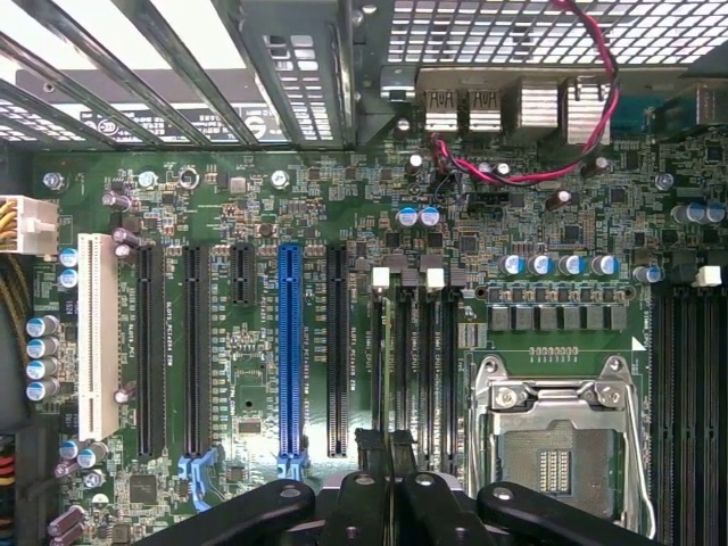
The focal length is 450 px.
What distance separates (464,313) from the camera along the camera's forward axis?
198 millimetres

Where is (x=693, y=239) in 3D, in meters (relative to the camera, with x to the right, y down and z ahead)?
(0.148, -0.017, 0.199)

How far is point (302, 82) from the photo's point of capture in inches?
5.06

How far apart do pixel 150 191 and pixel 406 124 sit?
11.5cm

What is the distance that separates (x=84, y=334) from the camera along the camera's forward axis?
0.601ft

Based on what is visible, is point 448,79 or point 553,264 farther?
point 553,264

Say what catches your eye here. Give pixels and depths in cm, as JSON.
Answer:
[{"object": "empty processor socket", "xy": [557, 449], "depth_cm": 19.6}]

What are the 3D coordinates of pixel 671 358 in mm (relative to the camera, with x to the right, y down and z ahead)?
(137, 36, 197)

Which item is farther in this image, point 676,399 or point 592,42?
point 676,399

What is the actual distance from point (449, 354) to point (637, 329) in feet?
0.279

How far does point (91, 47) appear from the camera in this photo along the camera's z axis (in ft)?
0.360

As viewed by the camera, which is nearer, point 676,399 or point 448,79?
point 448,79

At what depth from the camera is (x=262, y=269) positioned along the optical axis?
0.647 feet

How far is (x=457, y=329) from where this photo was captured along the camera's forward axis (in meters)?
0.197

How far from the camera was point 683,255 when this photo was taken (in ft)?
0.645

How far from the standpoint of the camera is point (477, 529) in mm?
79

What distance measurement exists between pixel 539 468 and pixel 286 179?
0.169 meters

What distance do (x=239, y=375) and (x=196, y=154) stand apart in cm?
10.0
